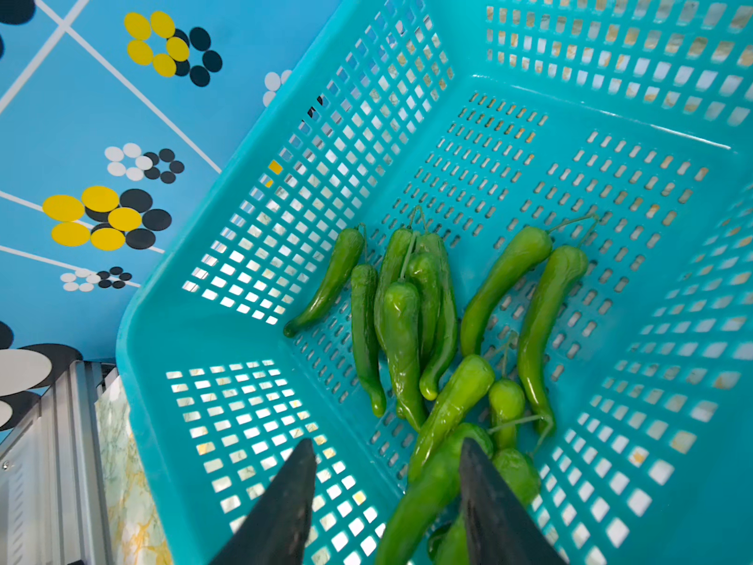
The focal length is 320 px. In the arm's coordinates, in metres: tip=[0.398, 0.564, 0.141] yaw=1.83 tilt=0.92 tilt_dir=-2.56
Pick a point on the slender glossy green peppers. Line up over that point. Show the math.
Slender glossy green peppers: pixel (401, 342)
Spot straight below the gripper: (443, 440)
Offset right in the image ≈ -0.021 m
Offset up in the image ≈ 0.051 m
Image right, in the arm's axes = (cos(yaw), sin(yaw)) = (cos(1.83), sin(1.83)) = (-0.256, 0.967)
Image up, in the arm's axes = (-sin(yaw), cos(yaw)) = (-0.967, -0.256)
Move = offset right × image right + offset up × image up = -0.021 × (-0.256, 0.967) + 0.051 × (-0.967, -0.256) = (-0.044, -0.033) m
Target = tip + move = (0.398, 0.564) + (-0.044, -0.033) = (0.354, 0.531) m
Distance to move = √((-0.044)² + (-0.033)²) = 0.055 m
Lined up before the move (within 0.02 m)? 0.055 ≥ 0.02, so no
